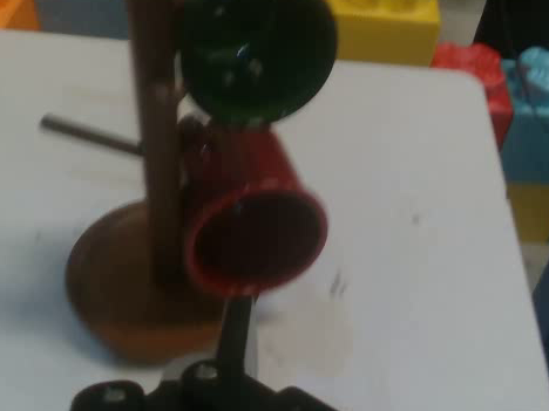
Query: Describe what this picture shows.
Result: A red mug and a green mug hang on a brown stand on a white table, with large colourful blocks behind it and part of a black gripper in front.
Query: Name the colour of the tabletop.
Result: White or light grey
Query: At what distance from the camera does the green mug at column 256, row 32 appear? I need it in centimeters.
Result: 38.2cm.
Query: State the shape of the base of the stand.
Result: The base of the stand is round, like a flat disc.
